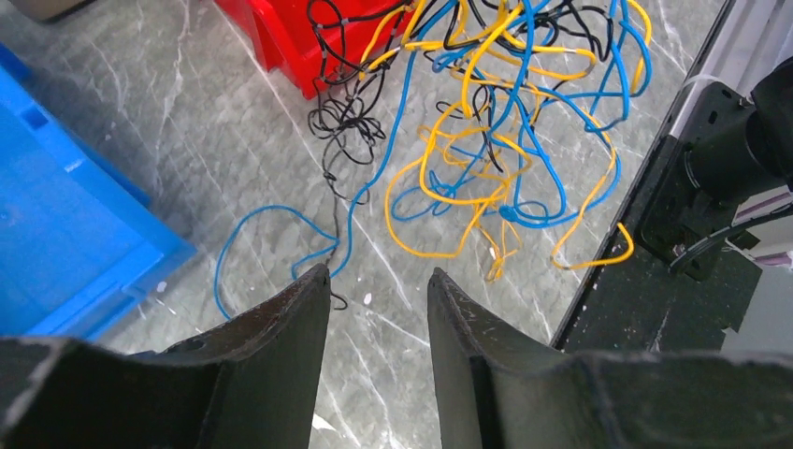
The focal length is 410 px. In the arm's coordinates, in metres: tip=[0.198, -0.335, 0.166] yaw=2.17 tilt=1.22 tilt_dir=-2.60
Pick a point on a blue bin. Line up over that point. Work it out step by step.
Blue bin: at (89, 252)
Going straight down, the gripper lands at: (354, 318)
Error right in the image ≈ -0.182 m
Error up in the image ≈ 0.038 m
Image right, in the arm's axes = (cos(yaw), sin(yaw)) = (cos(2.17), sin(2.17)) = (-0.564, 0.826)
Image up, in the arm's axes = (-sin(yaw), cos(yaw)) = (-0.826, -0.564)
Move = error right × image right + error up × image up = -0.182 × (-0.564, 0.826) + 0.038 × (-0.826, -0.564) = (0.071, -0.172) m
New position = tip + move = (0.198, -0.335) + (0.071, -0.172) = (0.269, -0.507) m
Distance to move = √(0.071² + (-0.172)²) = 0.186 m
Lined up before moving (within 0.02 m)? 0.186 ≥ 0.02, so no
